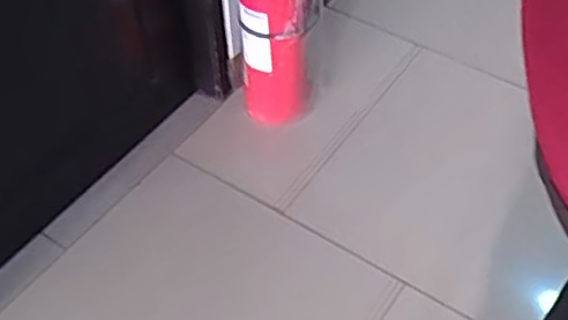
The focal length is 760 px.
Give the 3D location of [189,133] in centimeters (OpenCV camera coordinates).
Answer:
(-20.6, -5.9, 166.8)

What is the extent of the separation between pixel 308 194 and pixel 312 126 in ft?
0.486

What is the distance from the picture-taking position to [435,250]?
162.4 centimetres

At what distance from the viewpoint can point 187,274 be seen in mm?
1545

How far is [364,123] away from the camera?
168.1 centimetres

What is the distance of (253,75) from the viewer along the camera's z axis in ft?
5.165

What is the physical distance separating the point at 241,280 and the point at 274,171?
23.5 cm

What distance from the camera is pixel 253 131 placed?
1.666 metres

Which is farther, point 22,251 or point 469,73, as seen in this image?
point 469,73

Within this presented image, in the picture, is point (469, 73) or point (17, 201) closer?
point (17, 201)

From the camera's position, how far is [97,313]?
1.473 m

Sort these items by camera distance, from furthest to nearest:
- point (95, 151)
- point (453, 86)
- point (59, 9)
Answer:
point (453, 86) → point (95, 151) → point (59, 9)

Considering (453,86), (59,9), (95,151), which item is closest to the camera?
(59,9)

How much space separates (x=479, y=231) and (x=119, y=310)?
0.768 meters

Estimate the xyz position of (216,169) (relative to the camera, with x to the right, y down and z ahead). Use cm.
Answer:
(-14.4, 1.9, 163.5)

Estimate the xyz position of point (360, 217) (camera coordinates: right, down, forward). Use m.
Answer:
(0.164, 0.122, 1.626)

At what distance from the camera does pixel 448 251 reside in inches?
64.30

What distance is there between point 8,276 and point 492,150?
1.055 meters

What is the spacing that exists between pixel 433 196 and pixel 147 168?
0.623 m

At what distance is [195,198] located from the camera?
161.0 cm

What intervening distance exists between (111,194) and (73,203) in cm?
7.8

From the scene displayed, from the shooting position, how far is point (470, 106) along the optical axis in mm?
1742
